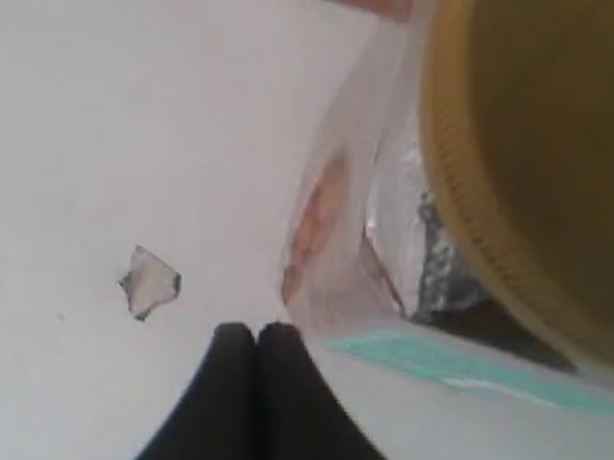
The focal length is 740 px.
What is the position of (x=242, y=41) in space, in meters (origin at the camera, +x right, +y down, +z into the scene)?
(-0.025, -0.073, 0.281)

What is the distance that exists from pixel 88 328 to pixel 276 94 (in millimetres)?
110

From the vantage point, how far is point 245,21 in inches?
11.10

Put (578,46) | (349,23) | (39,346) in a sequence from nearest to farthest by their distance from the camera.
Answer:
1. (578,46)
2. (39,346)
3. (349,23)

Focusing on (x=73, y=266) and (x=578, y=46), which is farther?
(x=73, y=266)

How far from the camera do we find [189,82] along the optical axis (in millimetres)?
275

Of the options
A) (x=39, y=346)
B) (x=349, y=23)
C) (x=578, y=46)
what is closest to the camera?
(x=578, y=46)

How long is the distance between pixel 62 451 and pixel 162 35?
6.03 inches

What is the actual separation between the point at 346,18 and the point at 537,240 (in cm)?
19.5

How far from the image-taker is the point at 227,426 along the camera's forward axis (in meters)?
0.086

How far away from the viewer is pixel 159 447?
0.082 m

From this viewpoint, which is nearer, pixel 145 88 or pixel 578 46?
pixel 578 46

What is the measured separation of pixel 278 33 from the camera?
0.284m

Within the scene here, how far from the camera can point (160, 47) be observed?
0.903 feet

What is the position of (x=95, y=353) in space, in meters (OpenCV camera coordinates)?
(-0.073, 0.043, 0.257)

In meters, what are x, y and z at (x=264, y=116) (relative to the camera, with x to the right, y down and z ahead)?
(-0.016, -0.043, 0.278)

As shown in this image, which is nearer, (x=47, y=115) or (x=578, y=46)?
(x=578, y=46)

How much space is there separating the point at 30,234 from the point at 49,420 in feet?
0.209

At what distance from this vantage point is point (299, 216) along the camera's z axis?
0.895 ft

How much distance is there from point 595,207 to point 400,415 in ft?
0.554

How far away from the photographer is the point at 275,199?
27.4 cm

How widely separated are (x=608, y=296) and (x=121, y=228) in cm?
18.6

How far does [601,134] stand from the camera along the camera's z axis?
0.113m
